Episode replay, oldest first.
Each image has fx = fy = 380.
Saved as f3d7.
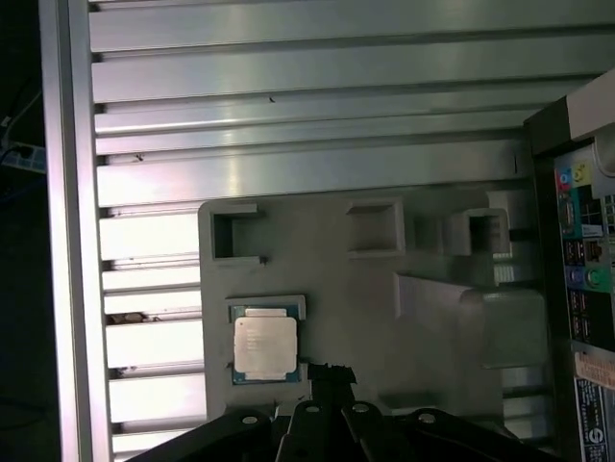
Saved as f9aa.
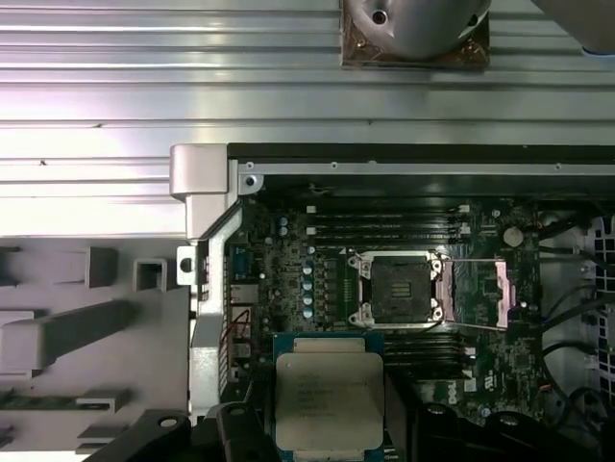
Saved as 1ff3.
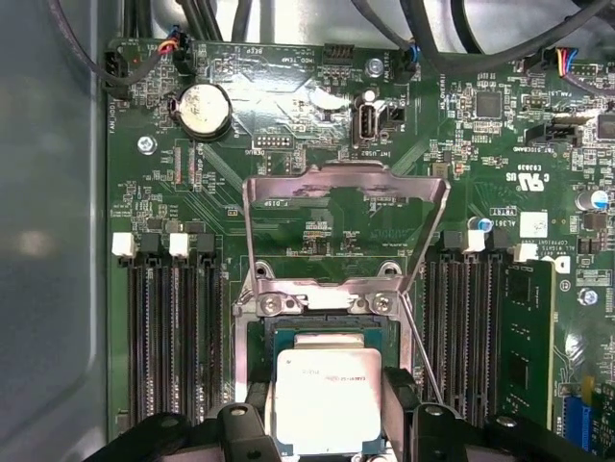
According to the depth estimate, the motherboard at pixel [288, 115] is one hundred sixty-one millimetres from the camera.
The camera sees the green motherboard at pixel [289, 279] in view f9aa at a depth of three hundred seventy-three millimetres.
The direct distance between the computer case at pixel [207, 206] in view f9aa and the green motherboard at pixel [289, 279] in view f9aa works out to one hundred sixty-four millimetres.
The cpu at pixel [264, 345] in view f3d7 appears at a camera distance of two hundred sixty-two millimetres.
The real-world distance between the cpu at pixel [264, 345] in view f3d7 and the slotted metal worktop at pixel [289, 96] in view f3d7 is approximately one hundred eighty-five millimetres.
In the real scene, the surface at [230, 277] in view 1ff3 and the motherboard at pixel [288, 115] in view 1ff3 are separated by seventy-three millimetres, point to point.
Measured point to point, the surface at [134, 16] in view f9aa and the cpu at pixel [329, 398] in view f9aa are four hundred thirty-six millimetres apart.
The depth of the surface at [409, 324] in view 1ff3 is one hundred sixty-five millimetres.
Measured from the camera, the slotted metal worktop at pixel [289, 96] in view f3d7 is two hundred ninety-two millimetres away.
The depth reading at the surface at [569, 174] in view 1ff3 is one hundred seventy-two millimetres.
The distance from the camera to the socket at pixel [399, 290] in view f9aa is three hundred seventy-three millimetres.
